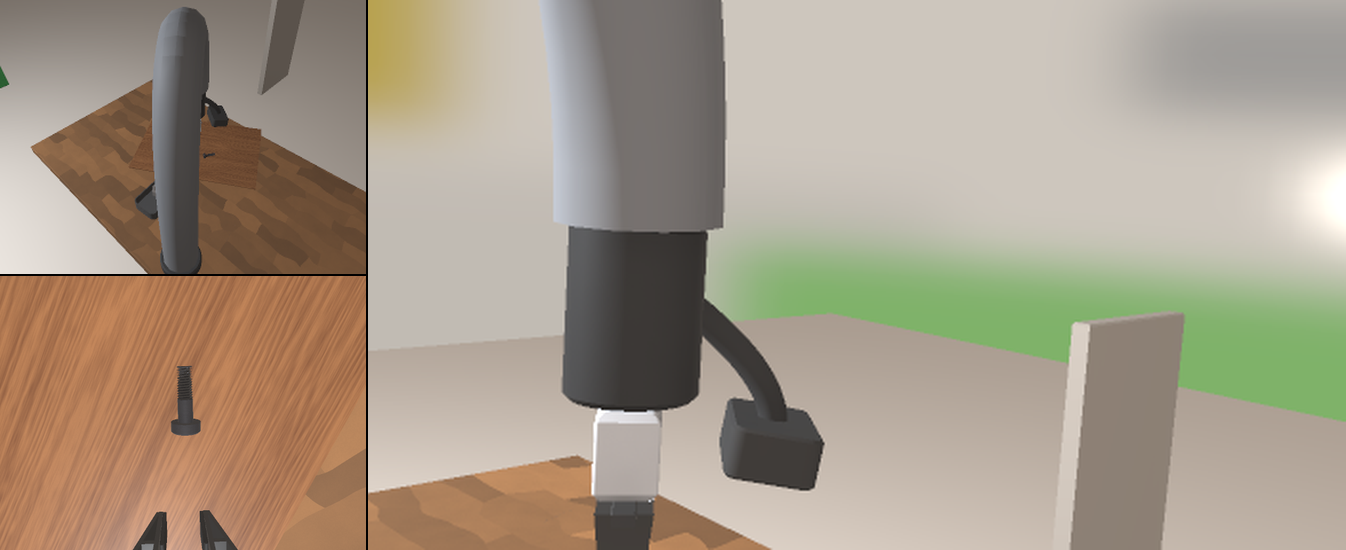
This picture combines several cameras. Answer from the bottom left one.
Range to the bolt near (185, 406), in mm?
120mm.
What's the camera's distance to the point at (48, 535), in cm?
Approximately 14.4cm.
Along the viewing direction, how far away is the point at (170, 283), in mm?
Roughly 119mm.
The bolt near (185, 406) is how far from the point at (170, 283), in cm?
That's roughly 6.1cm.
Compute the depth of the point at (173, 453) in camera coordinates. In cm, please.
Maybe 13.6cm.
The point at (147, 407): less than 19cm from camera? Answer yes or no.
yes
